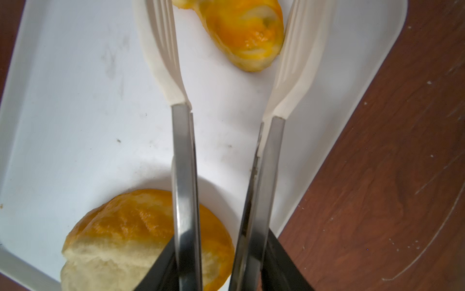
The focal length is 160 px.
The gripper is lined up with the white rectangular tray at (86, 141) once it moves 12.8 centimetres left and 2.2 centimetres up.
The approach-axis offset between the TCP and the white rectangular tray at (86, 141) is 7.0 centimetres.
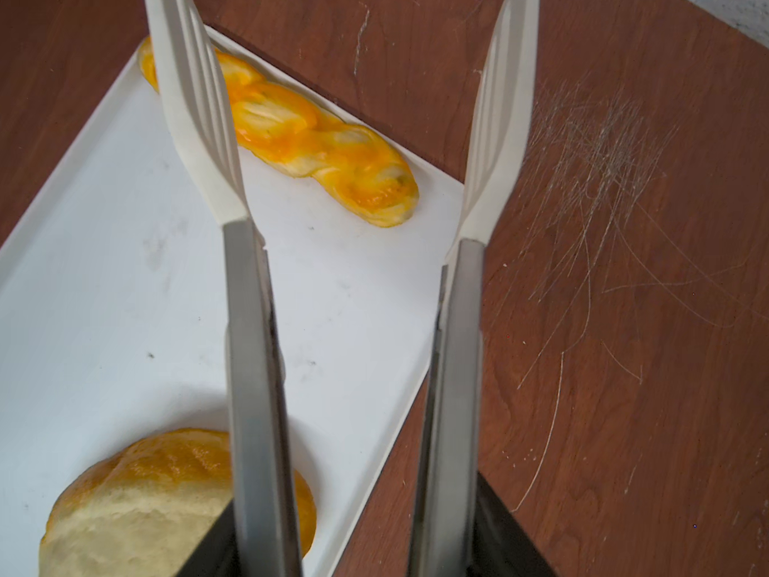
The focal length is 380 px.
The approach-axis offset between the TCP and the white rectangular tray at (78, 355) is 12.6 centimetres.
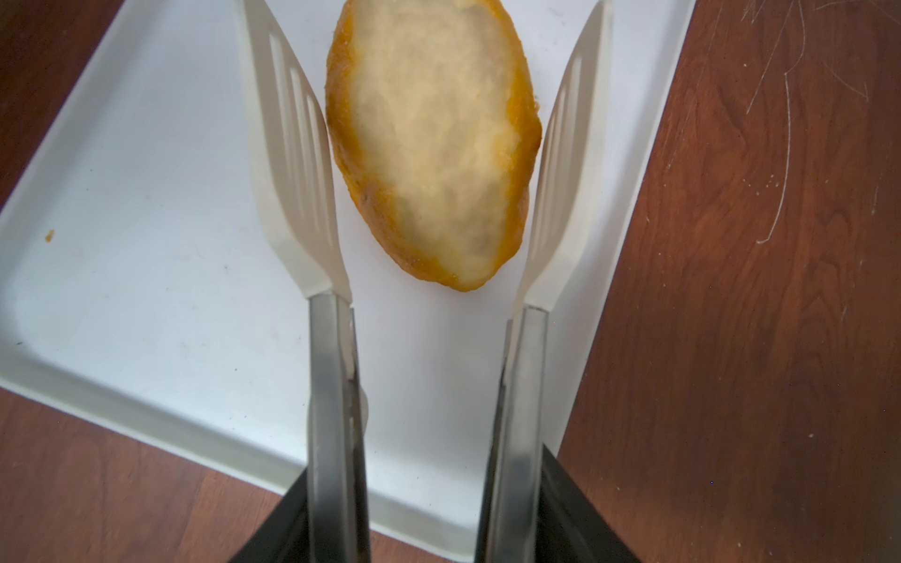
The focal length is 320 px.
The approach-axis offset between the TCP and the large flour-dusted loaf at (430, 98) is 5.6 centimetres.
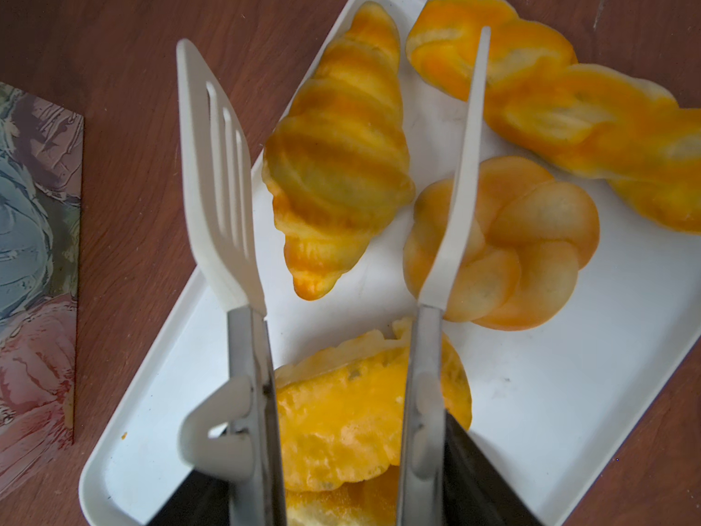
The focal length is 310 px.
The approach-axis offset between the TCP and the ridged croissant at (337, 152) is 8.6 centimetres.
